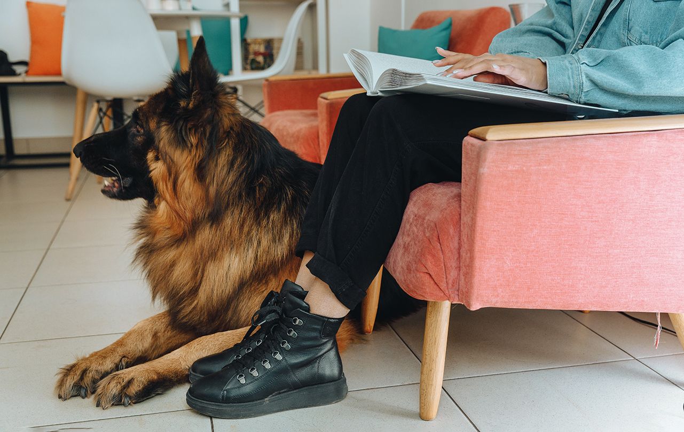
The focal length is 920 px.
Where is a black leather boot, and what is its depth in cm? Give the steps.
Pixel: (277, 367)
Edge pixels: (201, 412), (343, 319)
Apparent size = sqrt((343 - 201)^2 + (412 - 319)^2) = 170 px
True size: about 29.4 cm
Distance from the camera = focal length * true size / apparent size = 920 * 29.4 / 170 = 159.1 cm
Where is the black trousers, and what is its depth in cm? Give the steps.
Pixel: (384, 178)
Edge pixels: (308, 267), (454, 100)
Apparent size = sqrt((454 - 308)^2 + (267 - 100)^2) = 222 px
True size: about 37.2 cm
Distance from the camera = focal length * true size / apparent size = 920 * 37.2 / 222 = 154.2 cm
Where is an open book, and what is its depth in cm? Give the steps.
Pixel: (428, 82)
Edge pixels: (350, 66), (613, 115)
Apparent size = sqrt((613 - 350)^2 + (115 - 66)^2) = 268 px
True size: about 44.1 cm
Distance from the camera = focal length * true size / apparent size = 920 * 44.1 / 268 = 151.4 cm
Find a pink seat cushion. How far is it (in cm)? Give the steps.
Pixel: (429, 243)
Edge pixels: (422, 299), (437, 184)
Apparent size = sqrt((437 - 422)^2 + (299 - 184)^2) = 116 px
True size: about 18.9 cm
Distance from the camera = focal length * true size / apparent size = 920 * 18.9 / 116 = 149.9 cm
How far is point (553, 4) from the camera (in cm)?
182.7
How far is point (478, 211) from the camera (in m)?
1.43
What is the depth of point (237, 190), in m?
1.75
